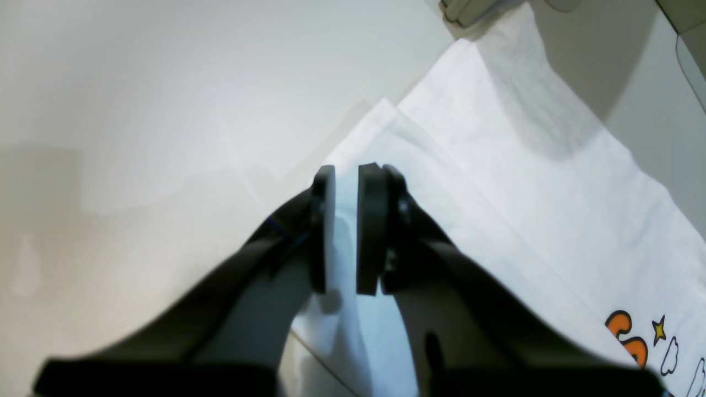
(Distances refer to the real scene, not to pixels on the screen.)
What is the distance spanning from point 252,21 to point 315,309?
186mm

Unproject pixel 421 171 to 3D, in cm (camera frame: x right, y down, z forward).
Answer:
(4.3, -2.1, 20.7)

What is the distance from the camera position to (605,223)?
0.820 feet

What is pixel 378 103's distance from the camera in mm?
209

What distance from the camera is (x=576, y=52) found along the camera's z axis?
0.28m

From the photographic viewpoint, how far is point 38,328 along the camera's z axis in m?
0.14

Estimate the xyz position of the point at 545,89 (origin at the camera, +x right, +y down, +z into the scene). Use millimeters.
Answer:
(162, -97, 258)

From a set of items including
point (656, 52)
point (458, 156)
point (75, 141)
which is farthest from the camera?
point (656, 52)

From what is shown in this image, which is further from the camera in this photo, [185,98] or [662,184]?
[662,184]

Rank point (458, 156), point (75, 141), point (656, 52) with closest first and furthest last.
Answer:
point (75, 141)
point (458, 156)
point (656, 52)

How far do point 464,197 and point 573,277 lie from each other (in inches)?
4.36

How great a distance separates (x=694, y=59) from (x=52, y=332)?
61.2 centimetres

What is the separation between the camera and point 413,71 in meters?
0.22

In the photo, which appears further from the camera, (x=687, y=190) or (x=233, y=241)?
(x=687, y=190)

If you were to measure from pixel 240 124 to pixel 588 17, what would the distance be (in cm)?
34.8

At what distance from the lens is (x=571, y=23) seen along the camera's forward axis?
0.28 m

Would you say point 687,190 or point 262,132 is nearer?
point 262,132

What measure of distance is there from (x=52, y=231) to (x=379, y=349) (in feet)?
0.60

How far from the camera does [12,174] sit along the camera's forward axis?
0.480 feet

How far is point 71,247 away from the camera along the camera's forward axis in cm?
14.9

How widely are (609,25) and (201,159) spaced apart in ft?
1.32

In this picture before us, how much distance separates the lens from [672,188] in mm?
282

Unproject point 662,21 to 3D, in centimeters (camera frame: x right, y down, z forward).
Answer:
(34.5, -20.5, 33.1)
